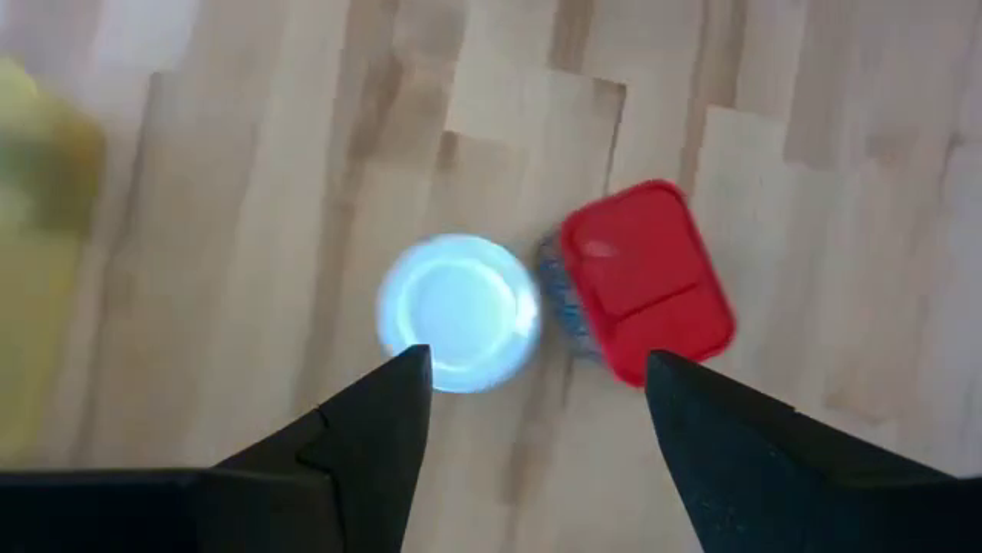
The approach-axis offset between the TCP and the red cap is 0.066 meters.
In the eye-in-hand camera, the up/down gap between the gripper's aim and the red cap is 0.005 meters up.
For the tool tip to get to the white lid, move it 0.021 meters to the left, 0.004 meters up and 0.034 meters forward.
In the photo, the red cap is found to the right of the gripper.
